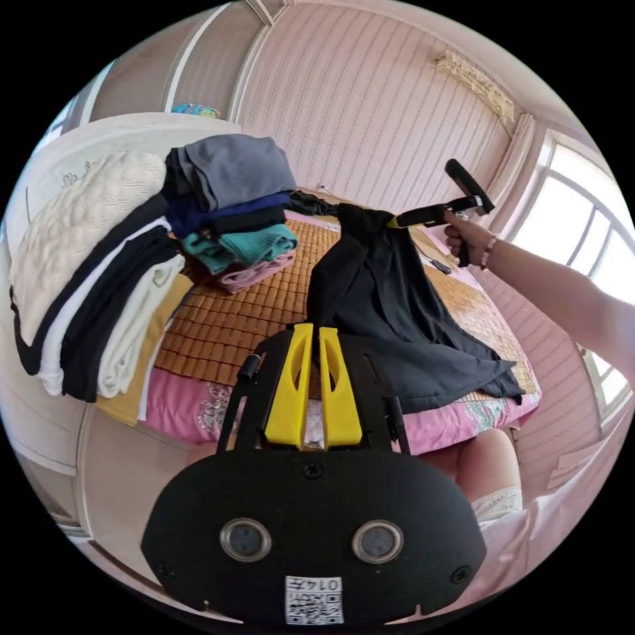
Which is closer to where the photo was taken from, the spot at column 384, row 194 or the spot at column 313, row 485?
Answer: the spot at column 313, row 485
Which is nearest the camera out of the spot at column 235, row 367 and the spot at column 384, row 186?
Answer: the spot at column 235, row 367
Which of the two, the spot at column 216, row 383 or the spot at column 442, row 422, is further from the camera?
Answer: the spot at column 442, row 422
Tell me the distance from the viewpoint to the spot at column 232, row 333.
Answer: 385 millimetres
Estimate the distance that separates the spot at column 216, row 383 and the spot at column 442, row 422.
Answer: 536 millimetres
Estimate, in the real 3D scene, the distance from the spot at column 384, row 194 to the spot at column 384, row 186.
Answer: 87 millimetres
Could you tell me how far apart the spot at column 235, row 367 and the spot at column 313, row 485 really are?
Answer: 341 millimetres
